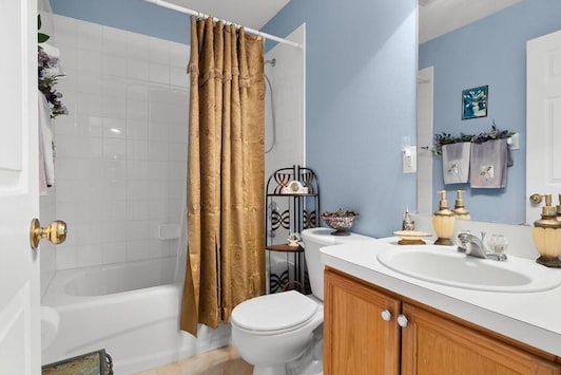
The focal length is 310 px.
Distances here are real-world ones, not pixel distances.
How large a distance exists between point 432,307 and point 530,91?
81 cm

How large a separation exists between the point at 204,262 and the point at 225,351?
1.97 feet

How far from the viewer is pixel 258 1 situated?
2342 mm

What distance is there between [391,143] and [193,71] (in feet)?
4.03

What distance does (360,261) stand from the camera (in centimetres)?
100

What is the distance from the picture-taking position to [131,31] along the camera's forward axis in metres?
2.45

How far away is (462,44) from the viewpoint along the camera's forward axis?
3.97 ft

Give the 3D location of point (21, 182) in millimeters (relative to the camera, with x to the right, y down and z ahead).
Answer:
(-475, -11, 587)

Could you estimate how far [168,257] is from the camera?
8.72 ft

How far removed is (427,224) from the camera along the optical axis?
134 cm

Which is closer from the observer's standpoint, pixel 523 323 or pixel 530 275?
pixel 523 323

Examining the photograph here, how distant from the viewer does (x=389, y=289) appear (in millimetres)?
873

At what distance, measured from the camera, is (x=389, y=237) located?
153 centimetres

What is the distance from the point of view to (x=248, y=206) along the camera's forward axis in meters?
2.05

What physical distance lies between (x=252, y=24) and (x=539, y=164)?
98.3 inches

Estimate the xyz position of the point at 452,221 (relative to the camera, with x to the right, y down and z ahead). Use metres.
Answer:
(0.69, 0.13, 1.20)

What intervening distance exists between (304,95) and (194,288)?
1442mm

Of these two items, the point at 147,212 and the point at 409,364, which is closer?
the point at 409,364

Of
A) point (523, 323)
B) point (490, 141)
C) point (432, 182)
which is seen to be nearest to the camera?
point (523, 323)

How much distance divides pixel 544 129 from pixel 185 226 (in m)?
1.96

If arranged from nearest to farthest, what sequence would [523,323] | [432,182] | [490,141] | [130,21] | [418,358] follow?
[523,323]
[418,358]
[490,141]
[432,182]
[130,21]

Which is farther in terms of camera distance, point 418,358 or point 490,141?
point 490,141

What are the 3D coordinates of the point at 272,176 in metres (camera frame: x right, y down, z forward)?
(-0.05, -0.08, 2.34)
